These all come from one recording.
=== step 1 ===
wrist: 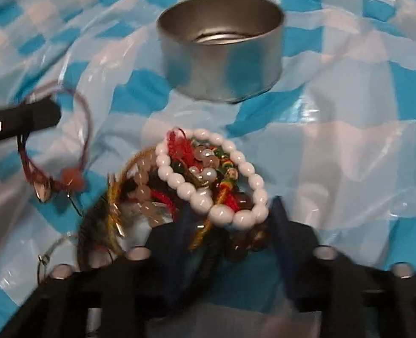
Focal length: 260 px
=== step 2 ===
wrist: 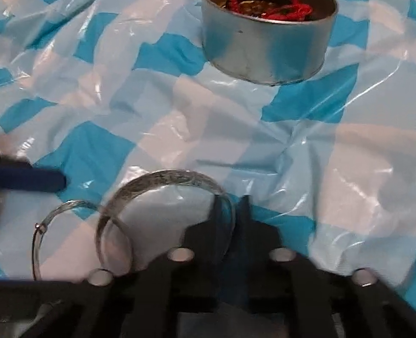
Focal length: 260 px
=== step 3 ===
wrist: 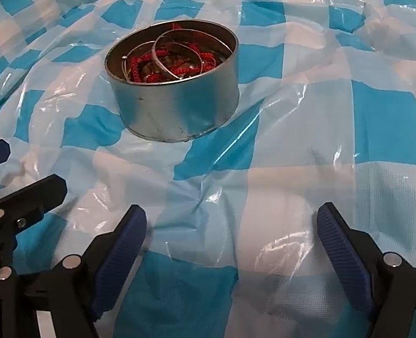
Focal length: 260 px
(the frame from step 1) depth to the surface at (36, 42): 33.0 cm.
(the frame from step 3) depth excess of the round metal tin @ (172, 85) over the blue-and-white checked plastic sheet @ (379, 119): 3.0 cm.
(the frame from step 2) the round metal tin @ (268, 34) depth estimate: 13.1 cm.
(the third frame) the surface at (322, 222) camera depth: 10.2 cm.
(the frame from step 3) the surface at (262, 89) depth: 19.1 cm.
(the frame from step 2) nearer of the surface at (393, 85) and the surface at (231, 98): The surface at (393, 85).
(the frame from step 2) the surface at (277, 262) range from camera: 7.8 cm.
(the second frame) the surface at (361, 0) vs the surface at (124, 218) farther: The surface at (361, 0).
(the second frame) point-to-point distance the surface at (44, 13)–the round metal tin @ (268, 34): 29.2 cm.
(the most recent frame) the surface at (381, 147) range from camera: 10.5 cm.
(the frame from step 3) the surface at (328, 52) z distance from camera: 16.4 cm.
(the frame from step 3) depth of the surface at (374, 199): 9.8 cm.
